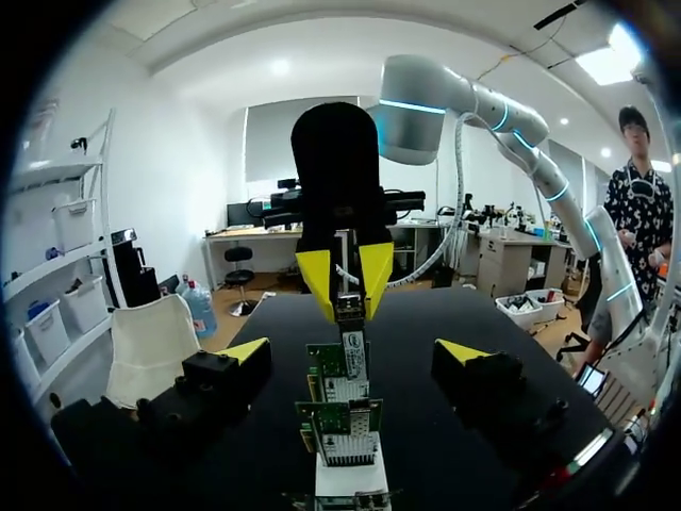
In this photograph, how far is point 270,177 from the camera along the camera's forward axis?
2.834 meters

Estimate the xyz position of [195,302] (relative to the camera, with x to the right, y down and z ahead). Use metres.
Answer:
(-1.302, 0.354, 1.521)

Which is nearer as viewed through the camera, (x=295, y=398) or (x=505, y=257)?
(x=295, y=398)

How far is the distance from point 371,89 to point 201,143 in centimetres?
232.6

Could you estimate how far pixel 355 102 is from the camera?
2.538m

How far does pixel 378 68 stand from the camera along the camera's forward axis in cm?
182.8

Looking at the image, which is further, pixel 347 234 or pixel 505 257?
pixel 347 234

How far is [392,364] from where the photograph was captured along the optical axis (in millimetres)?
376

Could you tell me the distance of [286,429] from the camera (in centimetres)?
23.7

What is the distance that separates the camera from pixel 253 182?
112.49 inches

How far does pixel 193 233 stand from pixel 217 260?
551mm

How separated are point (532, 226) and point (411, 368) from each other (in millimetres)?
2984

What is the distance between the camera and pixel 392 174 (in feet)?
9.176

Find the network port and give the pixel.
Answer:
(348, 343)

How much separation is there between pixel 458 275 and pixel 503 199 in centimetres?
147.1

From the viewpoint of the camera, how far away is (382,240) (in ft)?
0.603

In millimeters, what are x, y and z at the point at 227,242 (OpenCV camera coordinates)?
(-1709, -253, 2754)

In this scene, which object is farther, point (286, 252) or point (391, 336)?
point (286, 252)

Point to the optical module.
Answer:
(350, 311)
